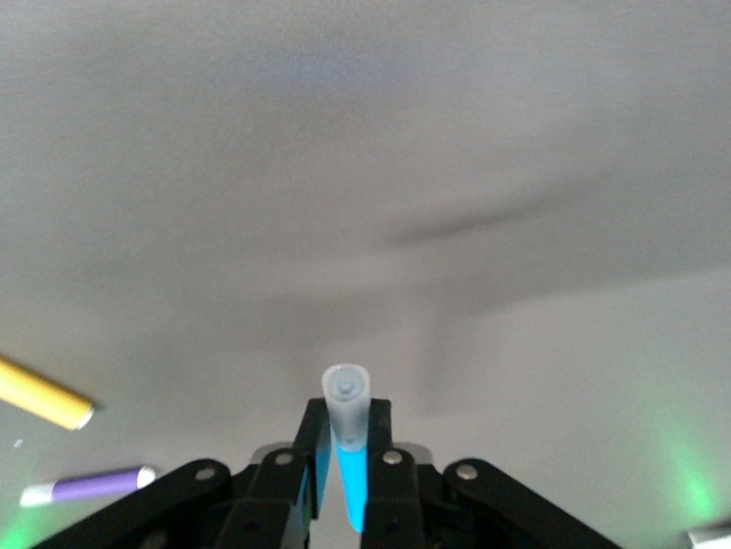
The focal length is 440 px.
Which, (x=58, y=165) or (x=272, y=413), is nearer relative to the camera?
(x=58, y=165)

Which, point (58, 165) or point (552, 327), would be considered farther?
point (552, 327)

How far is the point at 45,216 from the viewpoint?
0.604 feet

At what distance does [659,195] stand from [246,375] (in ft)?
0.744

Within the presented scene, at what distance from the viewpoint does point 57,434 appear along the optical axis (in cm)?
31.7

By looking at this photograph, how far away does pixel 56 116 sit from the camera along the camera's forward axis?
6.08 inches

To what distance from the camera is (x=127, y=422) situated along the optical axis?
0.995ft

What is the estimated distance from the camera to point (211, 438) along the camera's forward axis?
31.6 cm

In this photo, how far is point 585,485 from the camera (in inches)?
14.36

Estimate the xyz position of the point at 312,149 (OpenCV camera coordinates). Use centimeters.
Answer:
(-2.1, -4.7, 16.2)

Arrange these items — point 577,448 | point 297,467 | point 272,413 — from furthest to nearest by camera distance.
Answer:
point 577,448 > point 272,413 > point 297,467

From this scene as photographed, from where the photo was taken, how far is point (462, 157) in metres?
0.164

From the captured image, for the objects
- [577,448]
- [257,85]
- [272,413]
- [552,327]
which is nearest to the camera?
[257,85]

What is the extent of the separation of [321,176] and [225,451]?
0.817 ft

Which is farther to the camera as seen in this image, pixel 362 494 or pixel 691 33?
pixel 362 494

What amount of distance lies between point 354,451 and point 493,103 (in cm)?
12.9

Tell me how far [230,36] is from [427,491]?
0.471 feet

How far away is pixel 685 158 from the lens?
0.162m

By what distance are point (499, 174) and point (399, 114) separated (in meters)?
0.046

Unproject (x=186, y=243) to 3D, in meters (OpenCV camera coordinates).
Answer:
(-0.080, -0.015, 0.193)

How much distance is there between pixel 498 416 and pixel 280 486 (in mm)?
217

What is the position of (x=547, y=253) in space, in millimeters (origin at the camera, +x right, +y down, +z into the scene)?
(79, -10, 194)

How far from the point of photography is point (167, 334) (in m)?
0.237
